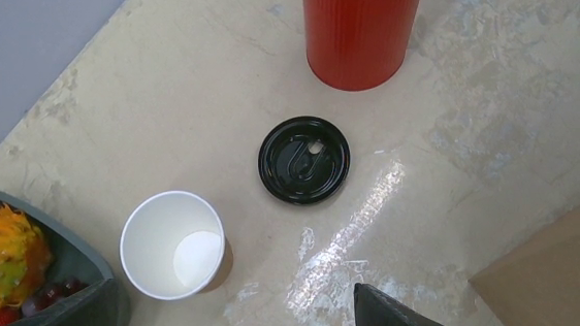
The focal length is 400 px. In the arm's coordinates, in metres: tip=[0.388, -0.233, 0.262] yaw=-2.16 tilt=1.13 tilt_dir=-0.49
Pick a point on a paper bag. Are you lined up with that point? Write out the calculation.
Paper bag: pixel (539, 293)
Spot straight below the gripper: (298, 321)
Error right in the image ~ 0.172 m
Error up in the image ~ 0.011 m
Image right, in the arm's axes = (cos(yaw), sin(yaw)) = (cos(-2.16), sin(-2.16)) = (-0.556, -0.831)
Image up, in the arm's axes = (-sin(yaw), cos(yaw)) = (0.831, -0.556)
Move = error right * image right + error up * image up = 0.172 * (-0.556, -0.831) + 0.011 * (0.831, -0.556) = (-0.086, -0.149) m
New position = tip + move = (0.388, -0.233) + (-0.086, -0.149) = (0.302, -0.382) m
Length of the move = sqrt((-0.086)**2 + (-0.149)**2) = 0.172 m
Lined up (within 0.02 m)? 0.172 >= 0.02, so no
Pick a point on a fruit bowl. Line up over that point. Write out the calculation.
Fruit bowl: pixel (59, 228)
Spot straight below the gripper: (298, 321)
Error right in the image ~ -0.214 m
Error up in the image ~ 0.082 m
Image right, in the arm's axes = (cos(yaw), sin(yaw)) = (cos(-2.16), sin(-2.16)) = (-0.556, -0.831)
Image up, in the arm's axes = (-sin(yaw), cos(yaw)) = (0.831, -0.556)
Move = error right * image right + error up * image up = -0.214 * (-0.556, -0.831) + 0.082 * (0.831, -0.556) = (0.187, 0.132) m
New position = tip + move = (0.388, -0.233) + (0.187, 0.132) = (0.575, -0.101) m
Length of the move = sqrt(0.187**2 + 0.132**2) = 0.229 m
Lined up before moving (within 0.02 m)? 0.229 >= 0.02, so no
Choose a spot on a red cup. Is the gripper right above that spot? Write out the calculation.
Red cup: pixel (361, 25)
Spot straight below the gripper: (298, 321)
Error right in the image ~ 0.069 m
Error up in the image ~ 0.233 m
Image right, in the arm's axes = (cos(yaw), sin(yaw)) = (cos(-2.16), sin(-2.16)) = (-0.556, -0.831)
Image up, in the arm's axes = (-sin(yaw), cos(yaw)) = (0.831, -0.556)
Move = error right * image right + error up * image up = 0.069 * (-0.556, -0.831) + 0.233 * (0.831, -0.556) = (0.155, -0.187) m
New position = tip + move = (0.388, -0.233) + (0.155, -0.187) = (0.543, -0.420) m
Length of the move = sqrt(0.155**2 + (-0.187)**2) = 0.243 m
Lined up (within 0.02 m)? 0.243 >= 0.02, so no
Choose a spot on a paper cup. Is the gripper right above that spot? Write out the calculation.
Paper cup: pixel (172, 245)
Spot straight below the gripper: (298, 321)
Error right in the image ~ -0.120 m
Error up in the image ~ 0.073 m
Image right, in the arm's axes = (cos(yaw), sin(yaw)) = (cos(-2.16), sin(-2.16)) = (-0.556, -0.831)
Image up, in the arm's axes = (-sin(yaw), cos(yaw)) = (0.831, -0.556)
Move = error right * image right + error up * image up = -0.120 * (-0.556, -0.831) + 0.073 * (0.831, -0.556) = (0.127, 0.059) m
New position = tip + move = (0.388, -0.233) + (0.127, 0.059) = (0.515, -0.174) m
Length of the move = sqrt(0.127**2 + 0.059**2) = 0.140 m
Lined up (within 0.02 m)? 0.140 >= 0.02, so no
